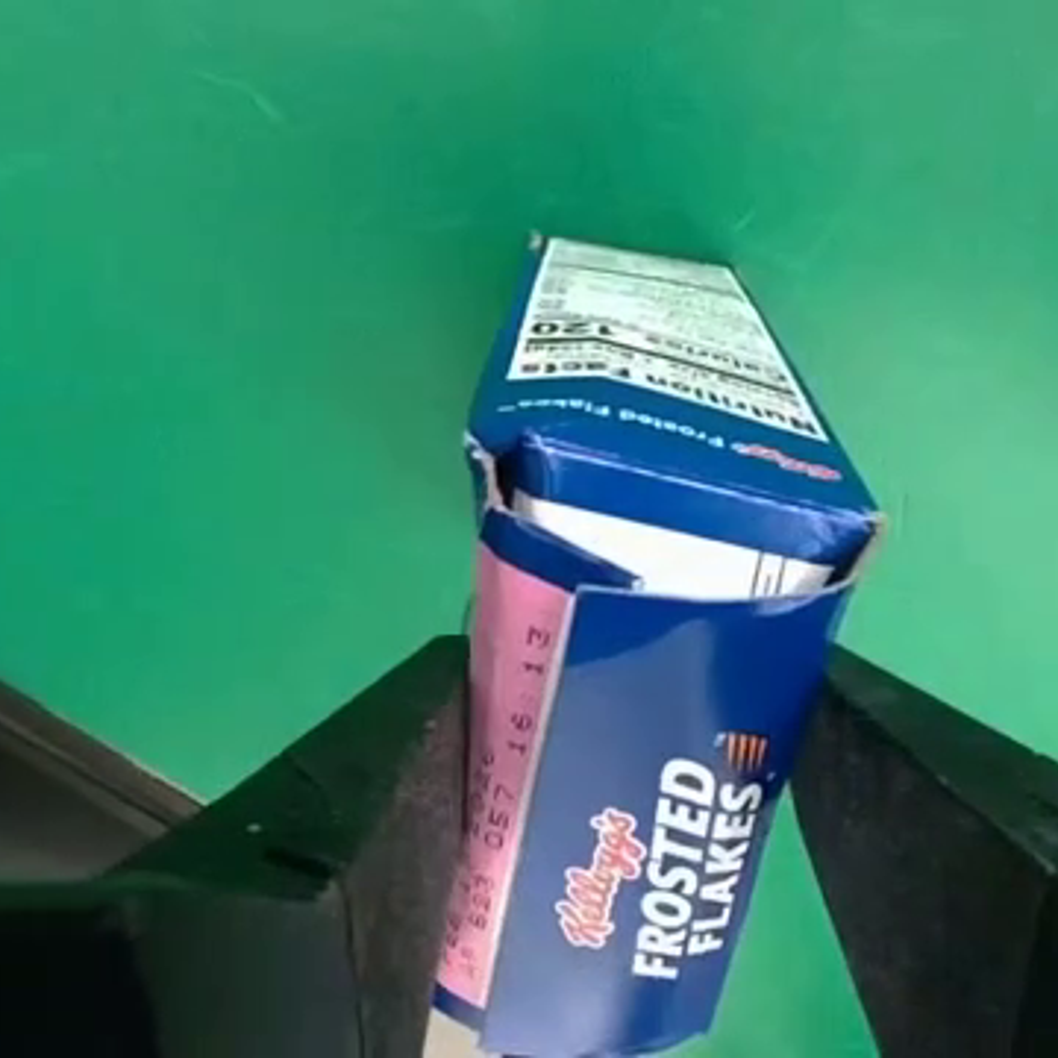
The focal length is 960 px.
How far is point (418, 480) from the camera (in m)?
0.224
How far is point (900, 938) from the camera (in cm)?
7.8
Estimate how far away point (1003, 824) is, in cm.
6.3
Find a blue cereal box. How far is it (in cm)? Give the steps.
Position in the image: (677, 512)
Endpoints: (471, 643), (823, 663)
Apparent size = sqrt((823 - 471)**2 + (663 - 643)**2) = 353 px
Physical size ~ 3.5 cm
Distance from the camera = focal length * physical size / apparent size = 960 * 3.5 / 353 = 9.5 cm
